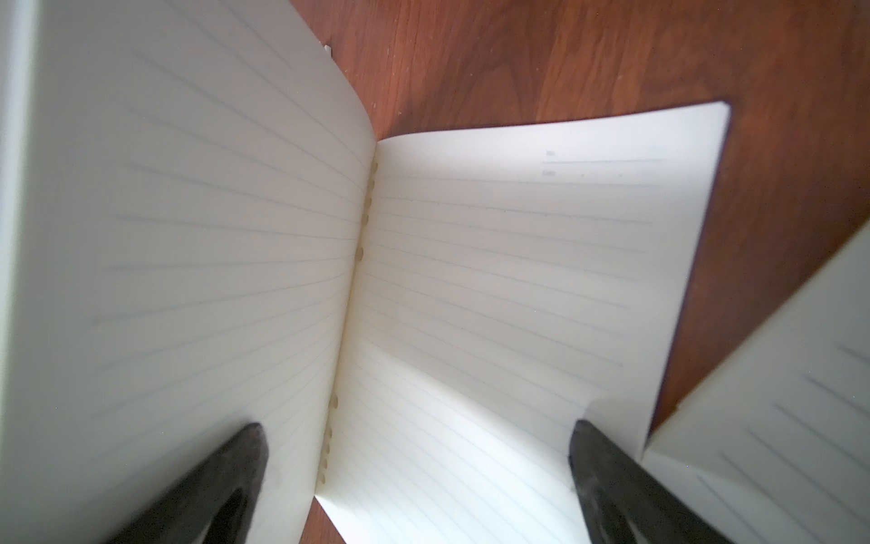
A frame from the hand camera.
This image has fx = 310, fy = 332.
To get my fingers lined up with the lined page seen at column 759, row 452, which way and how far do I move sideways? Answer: Right 7.8 cm.
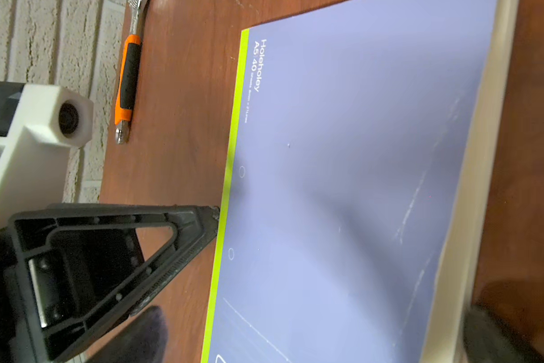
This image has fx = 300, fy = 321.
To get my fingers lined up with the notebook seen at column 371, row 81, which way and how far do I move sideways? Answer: Right 2.1 cm.
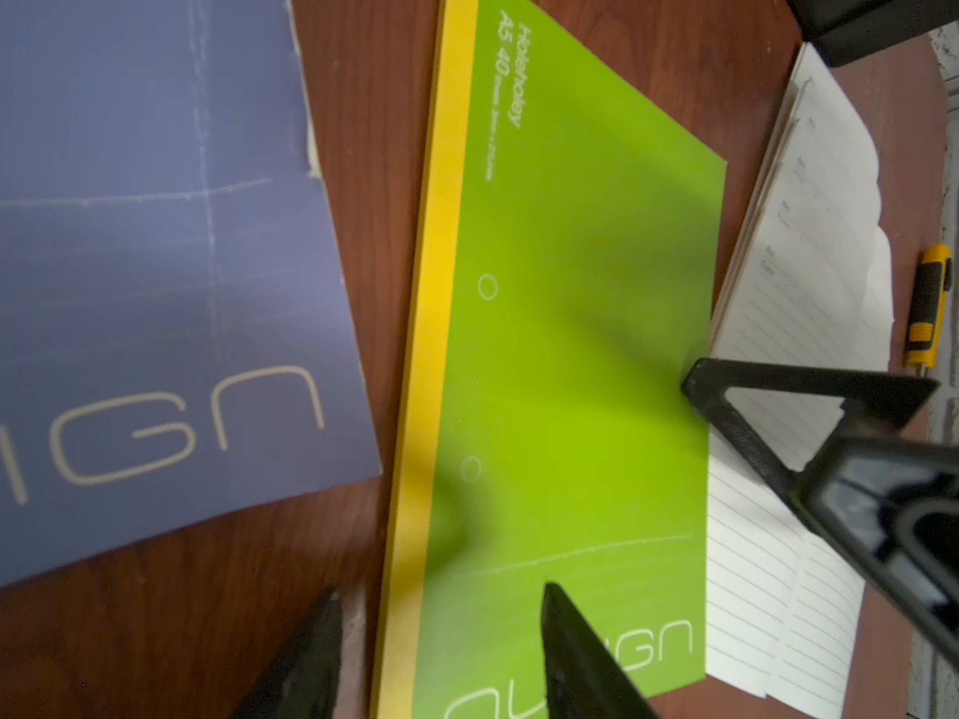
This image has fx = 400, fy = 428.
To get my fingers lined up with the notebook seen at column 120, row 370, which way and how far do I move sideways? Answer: Left 5.9 cm.
